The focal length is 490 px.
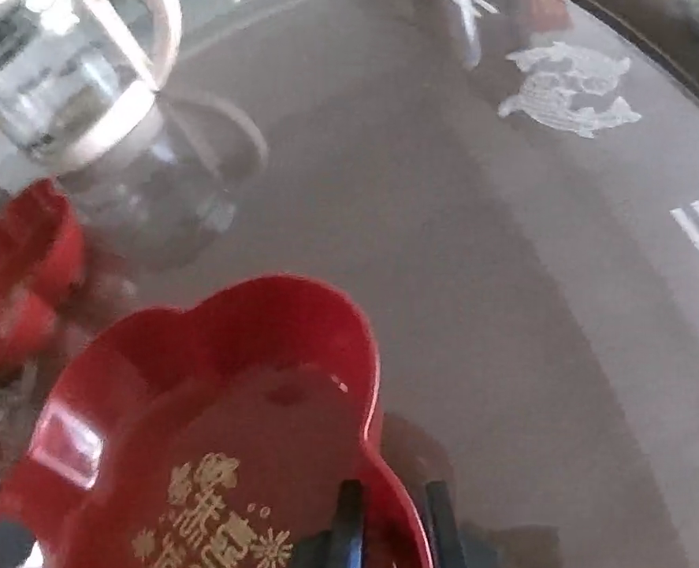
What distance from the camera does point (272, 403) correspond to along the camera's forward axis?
6.38 inches

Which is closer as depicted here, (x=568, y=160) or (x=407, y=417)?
(x=407, y=417)

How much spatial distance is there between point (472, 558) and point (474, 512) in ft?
0.306

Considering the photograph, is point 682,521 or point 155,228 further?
point 155,228

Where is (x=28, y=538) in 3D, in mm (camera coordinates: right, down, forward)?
(-127, 89, 138)

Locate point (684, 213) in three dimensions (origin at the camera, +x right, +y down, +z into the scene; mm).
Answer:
(166, -44, 203)

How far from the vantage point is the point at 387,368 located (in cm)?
20.8

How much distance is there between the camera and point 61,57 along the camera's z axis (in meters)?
0.331

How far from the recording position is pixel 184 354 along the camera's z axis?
17.9cm

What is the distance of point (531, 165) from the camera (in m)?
0.244

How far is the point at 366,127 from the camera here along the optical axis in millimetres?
299

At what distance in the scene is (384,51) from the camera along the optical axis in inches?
13.57

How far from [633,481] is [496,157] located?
180 millimetres

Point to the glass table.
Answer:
[550,291]

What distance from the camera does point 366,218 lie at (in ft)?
0.842

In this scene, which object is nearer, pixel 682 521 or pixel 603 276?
pixel 682 521

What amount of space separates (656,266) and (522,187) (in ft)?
0.261

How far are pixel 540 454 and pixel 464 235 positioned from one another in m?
0.111
